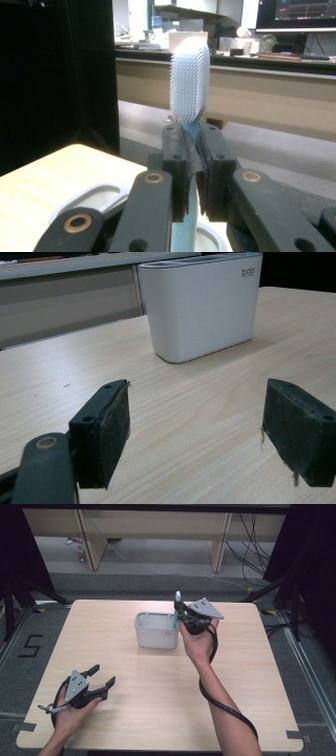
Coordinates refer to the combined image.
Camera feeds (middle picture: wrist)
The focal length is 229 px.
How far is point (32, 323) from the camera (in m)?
1.271
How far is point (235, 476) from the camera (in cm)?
14.7
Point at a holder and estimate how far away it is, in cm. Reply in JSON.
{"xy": [200, 306], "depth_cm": 25.5}
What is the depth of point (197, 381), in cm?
24.7
